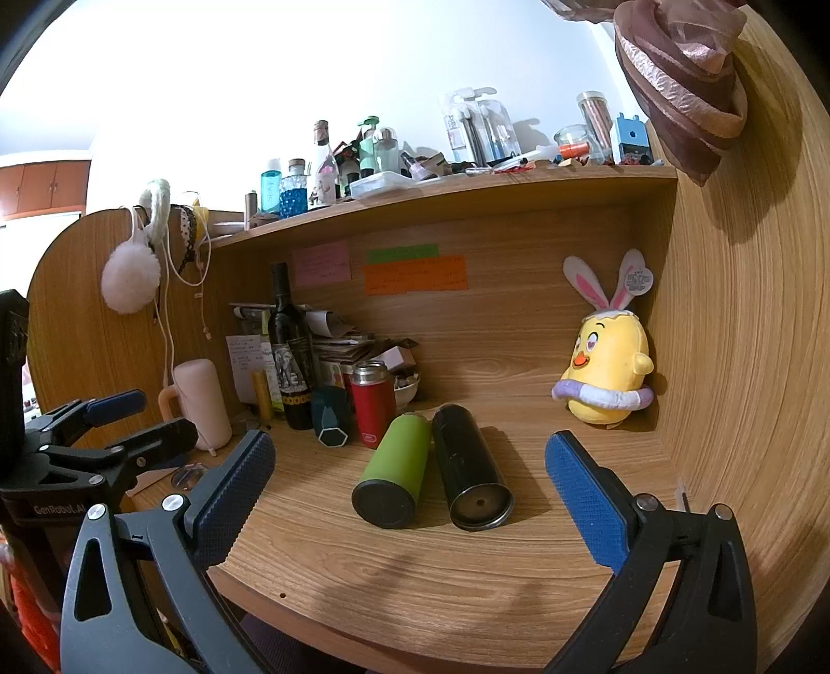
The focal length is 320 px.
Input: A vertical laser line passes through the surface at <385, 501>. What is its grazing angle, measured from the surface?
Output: 2°
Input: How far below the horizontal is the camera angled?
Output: 11°
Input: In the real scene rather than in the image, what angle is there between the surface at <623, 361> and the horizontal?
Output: 66°
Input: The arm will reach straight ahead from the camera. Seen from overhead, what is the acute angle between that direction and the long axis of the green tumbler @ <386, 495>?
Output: 11°
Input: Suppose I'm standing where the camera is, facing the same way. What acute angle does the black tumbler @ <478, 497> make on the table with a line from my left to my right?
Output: 85°
